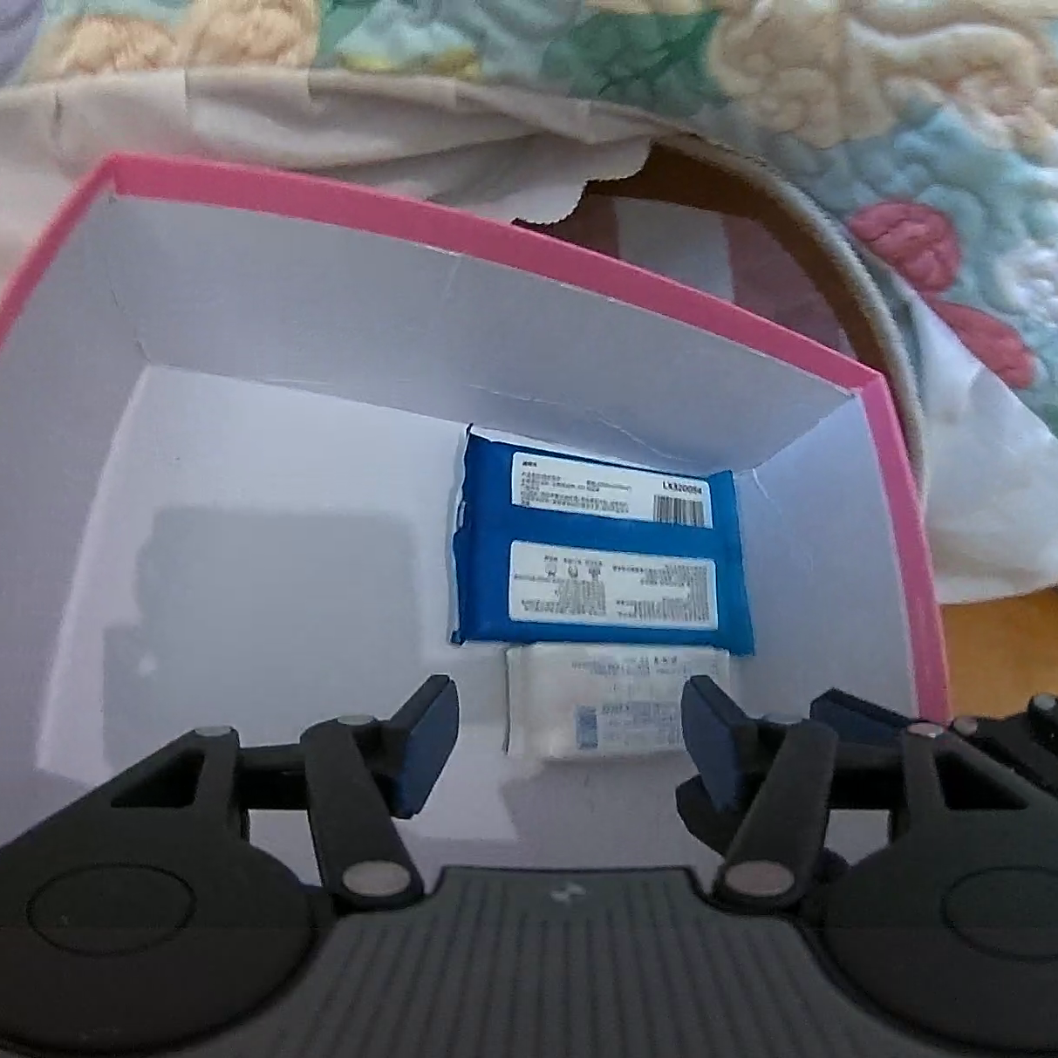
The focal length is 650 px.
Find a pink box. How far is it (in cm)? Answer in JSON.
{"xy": [418, 208], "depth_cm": 16.6}
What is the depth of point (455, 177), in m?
0.238
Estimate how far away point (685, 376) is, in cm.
23.4
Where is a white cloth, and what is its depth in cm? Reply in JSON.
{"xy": [1020, 506], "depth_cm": 26.6}
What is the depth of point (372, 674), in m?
0.222
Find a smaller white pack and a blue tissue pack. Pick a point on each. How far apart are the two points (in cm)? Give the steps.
Smaller white pack: at (609, 707), depth ≈ 23.1 cm
Blue tissue pack: at (602, 549), depth ≈ 25.9 cm
Difference in the image plane ≈ 5.7 cm
Depth difference = 25.9 - 23.1 = 2.8 cm
Total distance = sqrt(difference in the image plane^2 + depth difference^2) = sqrt(5.7^2 + 2.8^2) = 6.4 cm
